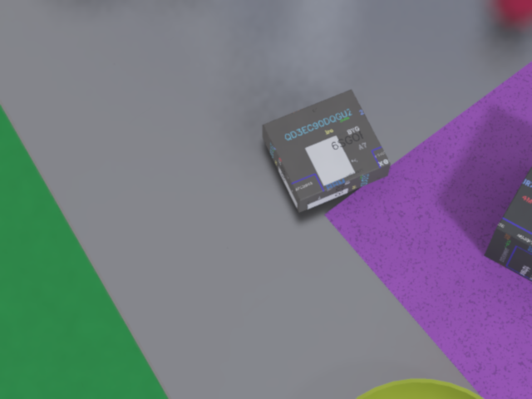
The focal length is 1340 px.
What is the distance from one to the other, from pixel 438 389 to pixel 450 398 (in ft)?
0.041

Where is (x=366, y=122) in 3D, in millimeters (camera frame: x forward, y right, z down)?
(1115, 84, -64)

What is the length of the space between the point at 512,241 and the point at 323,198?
6.35 inches

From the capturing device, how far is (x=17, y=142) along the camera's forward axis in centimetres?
192.1

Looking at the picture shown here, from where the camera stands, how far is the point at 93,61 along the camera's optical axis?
116.7 cm

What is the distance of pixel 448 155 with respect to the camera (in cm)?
113.3

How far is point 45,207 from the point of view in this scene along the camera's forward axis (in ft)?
6.176

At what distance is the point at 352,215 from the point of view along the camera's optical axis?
1.112m

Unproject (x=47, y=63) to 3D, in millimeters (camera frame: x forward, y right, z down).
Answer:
(1166, -190, -119)

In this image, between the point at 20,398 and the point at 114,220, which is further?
the point at 20,398

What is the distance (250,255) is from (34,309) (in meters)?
0.794

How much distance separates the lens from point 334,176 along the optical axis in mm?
1096

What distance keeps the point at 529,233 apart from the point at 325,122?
196 millimetres

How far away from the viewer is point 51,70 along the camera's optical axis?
3.818 ft

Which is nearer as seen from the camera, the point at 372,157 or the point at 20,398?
the point at 372,157

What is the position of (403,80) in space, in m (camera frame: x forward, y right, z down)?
(1.161, 0.119, -0.104)

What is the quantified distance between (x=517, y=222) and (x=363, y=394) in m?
0.181

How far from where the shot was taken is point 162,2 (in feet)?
3.904

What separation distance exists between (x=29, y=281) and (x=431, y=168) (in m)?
0.862

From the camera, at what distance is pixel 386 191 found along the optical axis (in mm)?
1120

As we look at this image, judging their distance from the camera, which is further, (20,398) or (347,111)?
(20,398)
